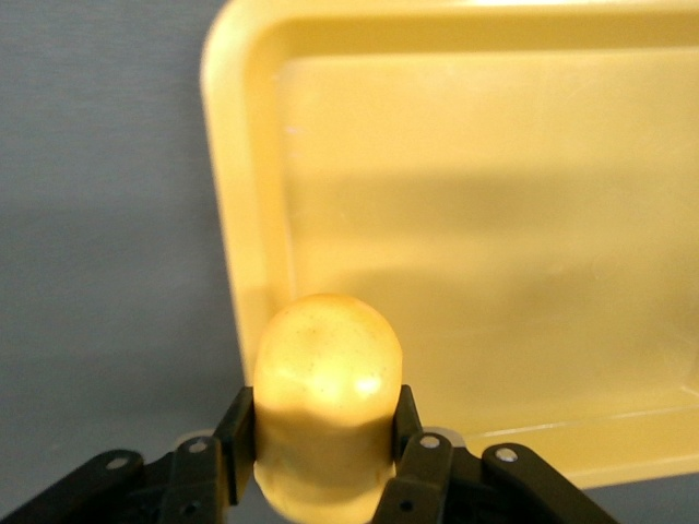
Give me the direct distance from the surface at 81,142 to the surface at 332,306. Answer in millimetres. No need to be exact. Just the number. 136
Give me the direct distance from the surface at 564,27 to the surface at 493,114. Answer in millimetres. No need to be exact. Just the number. 43
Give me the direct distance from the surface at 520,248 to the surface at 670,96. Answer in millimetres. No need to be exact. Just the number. 102
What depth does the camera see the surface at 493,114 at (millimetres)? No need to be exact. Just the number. 199
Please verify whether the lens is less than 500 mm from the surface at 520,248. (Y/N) Y
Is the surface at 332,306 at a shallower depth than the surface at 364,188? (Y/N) Y
